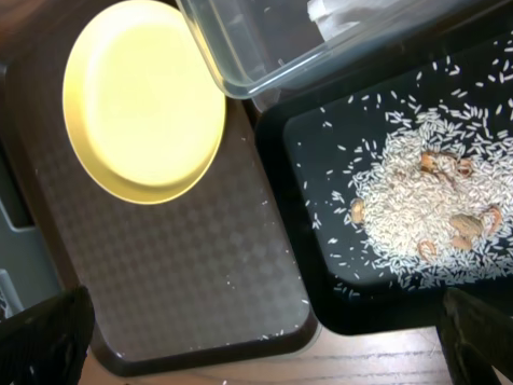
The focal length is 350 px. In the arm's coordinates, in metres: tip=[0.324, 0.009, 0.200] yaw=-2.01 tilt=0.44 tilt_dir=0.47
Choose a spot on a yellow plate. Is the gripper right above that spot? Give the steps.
Yellow plate: at (142, 97)
Where the gripper would land: (351, 194)
Gap right in the image ≈ -0.202 m
Gap up in the image ≈ 0.083 m
Image right, in the arm's axes = (cos(yaw), sin(yaw)) = (cos(-2.01), sin(-2.01)) = (-0.425, -0.905)
Image up, in the arm's axes = (-sin(yaw), cos(yaw)) = (0.905, -0.425)
Move = gap right × image right + gap up × image up = -0.202 × (-0.425, -0.905) + 0.083 × (0.905, -0.425) = (0.161, 0.148) m
Target = tip + move = (0.324, 0.009) + (0.161, 0.148) = (0.485, 0.157) m
Length of the move = √(0.161² + 0.148²) = 0.219 m
Lined up (within 0.02 m)? 0.219 ≥ 0.02, so no
